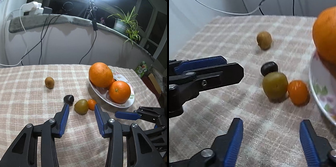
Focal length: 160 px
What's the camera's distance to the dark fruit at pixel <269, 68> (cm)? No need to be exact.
22 centimetres.
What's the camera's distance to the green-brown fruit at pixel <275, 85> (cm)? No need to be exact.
18 centimetres.
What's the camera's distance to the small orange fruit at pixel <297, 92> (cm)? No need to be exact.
17 centimetres.
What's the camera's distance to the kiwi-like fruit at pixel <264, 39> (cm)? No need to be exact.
26 centimetres.
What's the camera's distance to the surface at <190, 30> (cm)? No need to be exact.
44 centimetres.
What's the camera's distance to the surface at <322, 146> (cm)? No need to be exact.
8 centimetres.
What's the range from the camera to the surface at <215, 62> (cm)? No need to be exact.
Approximately 18 centimetres.
